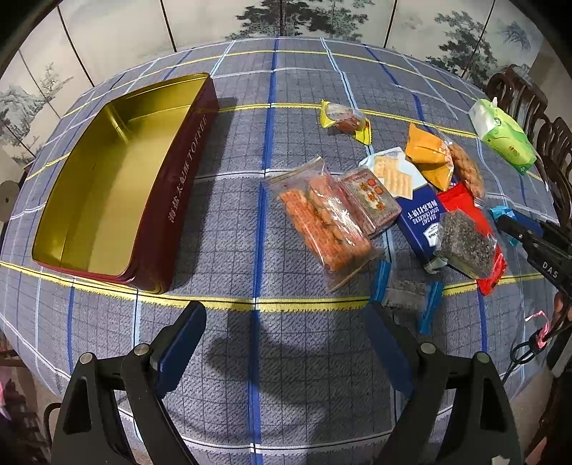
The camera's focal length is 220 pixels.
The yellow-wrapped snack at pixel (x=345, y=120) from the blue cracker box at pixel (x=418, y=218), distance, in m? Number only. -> 0.118
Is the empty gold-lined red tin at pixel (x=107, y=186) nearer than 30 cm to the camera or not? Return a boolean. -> True
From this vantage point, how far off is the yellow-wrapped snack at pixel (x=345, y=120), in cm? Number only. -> 18.9
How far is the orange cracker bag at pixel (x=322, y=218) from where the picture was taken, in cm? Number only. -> 15.3
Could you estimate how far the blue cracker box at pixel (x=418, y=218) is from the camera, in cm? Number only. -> 15.5
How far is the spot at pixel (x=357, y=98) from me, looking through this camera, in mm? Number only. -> 236
